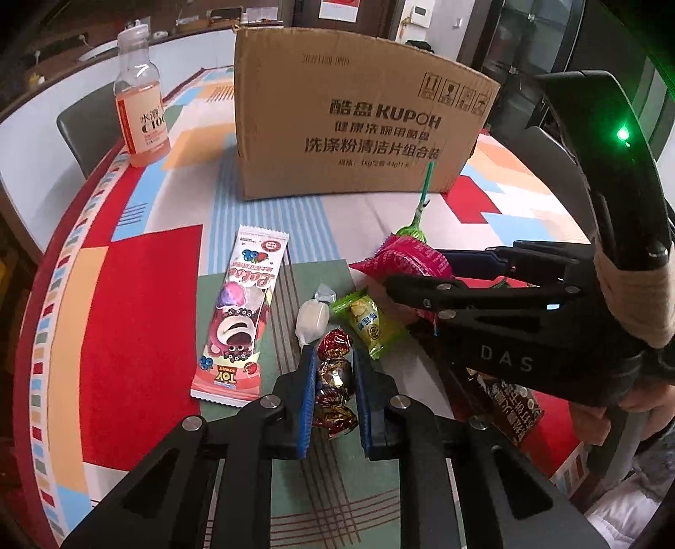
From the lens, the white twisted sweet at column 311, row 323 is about 15 centimeters away.
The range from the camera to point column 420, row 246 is 16 centimeters.
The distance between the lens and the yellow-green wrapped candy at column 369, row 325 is 15 centimeters.
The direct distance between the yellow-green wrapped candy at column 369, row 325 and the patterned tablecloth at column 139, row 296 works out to 16 centimeters.
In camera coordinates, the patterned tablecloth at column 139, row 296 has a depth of 15 centimeters.
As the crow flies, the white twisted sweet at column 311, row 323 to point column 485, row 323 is 10 centimeters.
